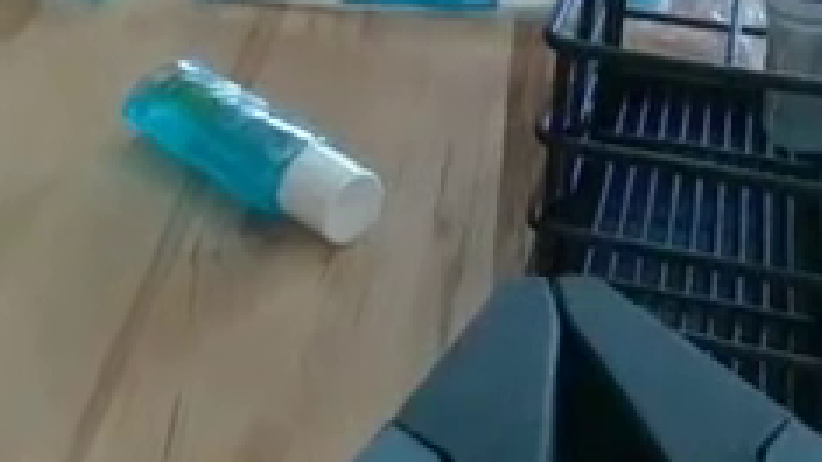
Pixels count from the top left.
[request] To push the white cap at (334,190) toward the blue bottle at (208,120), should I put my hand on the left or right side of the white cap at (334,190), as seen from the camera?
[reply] Right
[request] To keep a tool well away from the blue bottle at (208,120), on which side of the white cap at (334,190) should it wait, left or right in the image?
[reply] Right
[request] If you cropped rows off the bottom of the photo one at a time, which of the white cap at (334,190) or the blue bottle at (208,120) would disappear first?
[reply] The white cap
